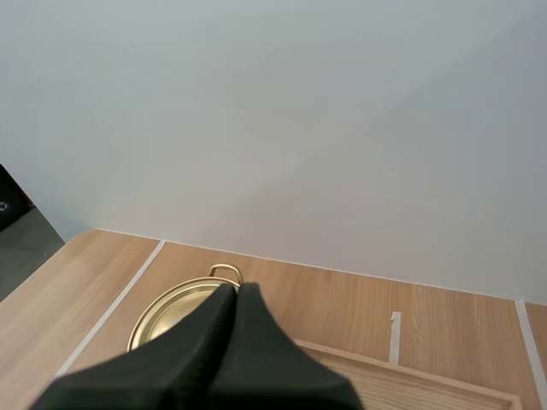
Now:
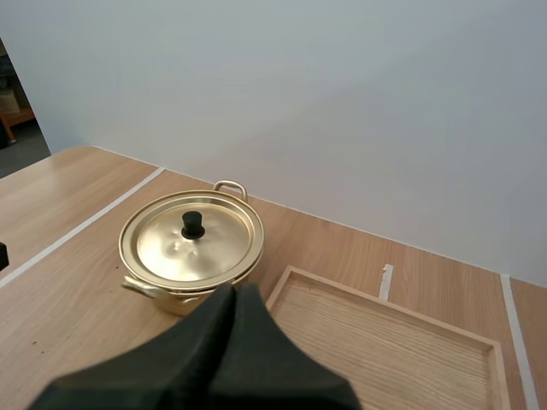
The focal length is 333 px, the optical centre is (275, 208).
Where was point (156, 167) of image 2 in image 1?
[158, 241]
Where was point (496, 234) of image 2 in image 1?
[500, 266]
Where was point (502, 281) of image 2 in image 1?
[517, 309]
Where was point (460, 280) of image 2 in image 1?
[472, 317]
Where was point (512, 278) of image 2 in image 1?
[528, 304]
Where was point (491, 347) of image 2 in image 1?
[510, 402]
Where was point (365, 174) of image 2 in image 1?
[355, 227]
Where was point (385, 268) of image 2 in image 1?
[392, 317]
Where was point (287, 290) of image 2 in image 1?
hidden
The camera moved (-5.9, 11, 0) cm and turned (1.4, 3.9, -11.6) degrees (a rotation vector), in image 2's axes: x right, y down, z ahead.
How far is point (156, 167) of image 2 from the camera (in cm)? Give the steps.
Match in image 1: (158, 241)
Lens distortion: small
With the camera's turn undone = (158, 241) rotated by (-1.4, -3.9, 11.6) degrees = (127, 223)
Disparity in y = 223 − 167 = 56 px
Pixels from centre = 223 − 208 = 15 px
Depth = (focal length × move down − pixels from centre × move ahead) / disparity = (333 × 11 − 15 × 0) / 56 = (3663 − 0) / 56 = 3663 / 56 = 65.4 cm
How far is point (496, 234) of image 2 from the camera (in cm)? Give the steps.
Match in image 1: (500, 266)
Lens distortion: small
With the camera's turn undone = (500, 266) rotated by (-1.4, -3.9, 11.6) degrees = (454, 312)
Disparity in y = 312 − 234 = 78 px
Pixels from centre = 312 − 208 = 104 px
Depth = (focal length × move down − pixels from centre × move ahead) / disparity = (333 × 11 − 104 × 0) / 78 = (3663 − 0) / 78 = 3663 / 78 = 47.0 cm
